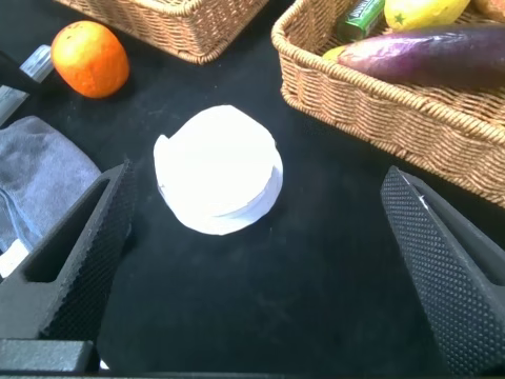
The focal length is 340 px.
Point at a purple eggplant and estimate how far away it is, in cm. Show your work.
Pixel: (457, 56)
Opposite edges: (441, 26), (441, 84)
Span in pixels = 84 - 26 = 58 px
Physical span ~ 4.2 cm
Distance from the camera = focal length * physical span / span in pixels = 340 * 4.2 / 58 = 24.6 cm
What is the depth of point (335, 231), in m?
0.259
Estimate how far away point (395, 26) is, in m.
0.291
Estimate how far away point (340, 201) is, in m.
0.268
